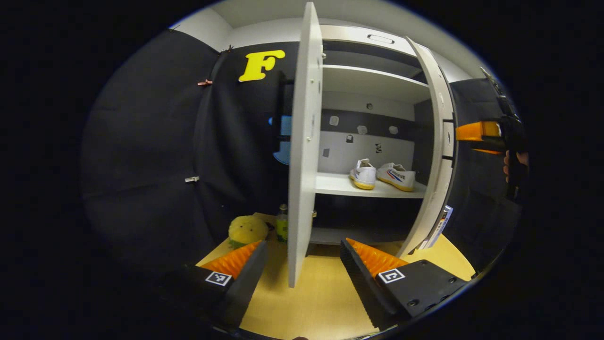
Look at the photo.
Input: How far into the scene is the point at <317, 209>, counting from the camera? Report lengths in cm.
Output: 67.4 cm.
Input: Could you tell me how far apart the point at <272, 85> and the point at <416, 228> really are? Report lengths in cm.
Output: 102.0 cm.
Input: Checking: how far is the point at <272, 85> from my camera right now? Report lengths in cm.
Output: 72.3 cm.
